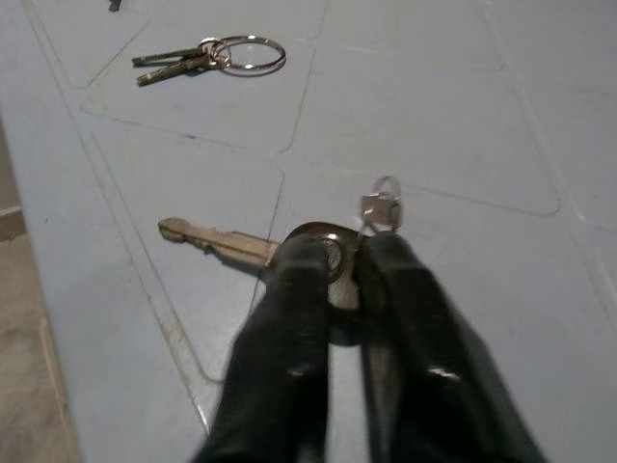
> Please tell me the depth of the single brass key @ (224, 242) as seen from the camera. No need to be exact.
13cm
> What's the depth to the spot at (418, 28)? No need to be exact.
26cm
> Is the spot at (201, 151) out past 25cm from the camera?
no
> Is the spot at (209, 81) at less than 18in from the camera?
yes
